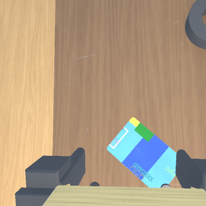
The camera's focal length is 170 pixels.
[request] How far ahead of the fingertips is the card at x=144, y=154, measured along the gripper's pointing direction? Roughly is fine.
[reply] 3 in
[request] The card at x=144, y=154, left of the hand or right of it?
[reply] Right
